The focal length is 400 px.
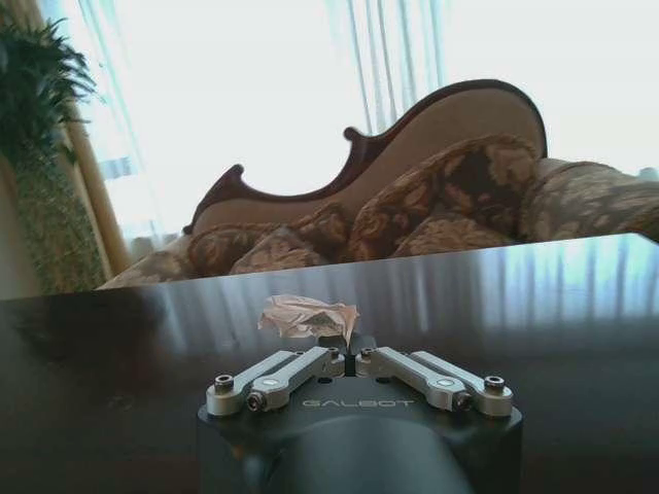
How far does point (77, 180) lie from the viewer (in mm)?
2438

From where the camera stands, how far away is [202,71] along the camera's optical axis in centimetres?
230.9

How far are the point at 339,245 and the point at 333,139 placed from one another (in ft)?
3.051

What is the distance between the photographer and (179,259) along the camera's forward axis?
5.546 ft

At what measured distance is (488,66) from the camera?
2.132 m

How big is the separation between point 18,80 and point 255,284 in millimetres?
1756

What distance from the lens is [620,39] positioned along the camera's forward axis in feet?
6.580

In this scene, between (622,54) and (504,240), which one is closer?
(504,240)

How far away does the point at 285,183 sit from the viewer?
7.904ft

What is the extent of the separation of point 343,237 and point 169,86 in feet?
4.976

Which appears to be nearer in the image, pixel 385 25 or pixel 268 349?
pixel 268 349

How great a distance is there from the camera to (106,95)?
2432 millimetres

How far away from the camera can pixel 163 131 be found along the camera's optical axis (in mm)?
2450

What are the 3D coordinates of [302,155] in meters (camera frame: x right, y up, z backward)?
(-0.129, 0.549, -2.391)

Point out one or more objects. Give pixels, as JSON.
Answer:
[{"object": "crumpled tissue", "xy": [307, 314]}]

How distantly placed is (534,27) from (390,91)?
781mm

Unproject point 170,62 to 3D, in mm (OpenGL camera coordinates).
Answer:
(-887, 1078, -2316)

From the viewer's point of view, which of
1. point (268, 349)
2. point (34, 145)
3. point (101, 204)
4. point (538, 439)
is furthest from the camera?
point (101, 204)
